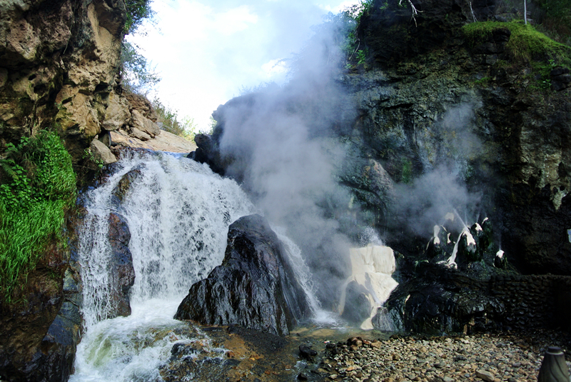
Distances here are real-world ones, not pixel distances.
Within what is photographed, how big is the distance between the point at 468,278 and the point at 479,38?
20.6 feet

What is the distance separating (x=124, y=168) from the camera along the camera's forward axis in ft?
26.9

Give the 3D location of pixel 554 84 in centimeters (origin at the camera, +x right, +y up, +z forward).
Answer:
(619, 245, 721)

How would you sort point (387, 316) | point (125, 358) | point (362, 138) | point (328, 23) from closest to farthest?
point (125, 358) < point (387, 316) < point (362, 138) < point (328, 23)

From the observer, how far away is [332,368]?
3977mm

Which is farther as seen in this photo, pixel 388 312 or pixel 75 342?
pixel 388 312

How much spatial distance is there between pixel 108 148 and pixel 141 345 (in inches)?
224

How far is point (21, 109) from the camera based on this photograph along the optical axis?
166 inches

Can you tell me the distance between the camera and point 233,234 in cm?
672

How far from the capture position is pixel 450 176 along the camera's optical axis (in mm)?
7793

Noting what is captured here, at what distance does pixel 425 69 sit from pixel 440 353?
7080 mm

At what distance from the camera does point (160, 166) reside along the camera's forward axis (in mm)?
8906

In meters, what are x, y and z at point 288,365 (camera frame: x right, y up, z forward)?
(0.04, -2.27, 4.07)

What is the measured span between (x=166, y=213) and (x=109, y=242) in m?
1.62

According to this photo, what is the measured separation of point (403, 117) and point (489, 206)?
2998 mm

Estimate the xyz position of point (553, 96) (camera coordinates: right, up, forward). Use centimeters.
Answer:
(611, 216, 714)

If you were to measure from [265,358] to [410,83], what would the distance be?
754cm

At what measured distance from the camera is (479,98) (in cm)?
787

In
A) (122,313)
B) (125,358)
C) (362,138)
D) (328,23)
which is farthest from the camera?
(328,23)

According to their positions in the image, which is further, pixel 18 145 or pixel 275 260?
pixel 275 260

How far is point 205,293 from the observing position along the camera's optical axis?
17.6 feet

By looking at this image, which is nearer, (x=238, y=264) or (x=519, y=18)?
(x=238, y=264)

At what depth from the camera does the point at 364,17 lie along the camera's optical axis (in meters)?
9.34
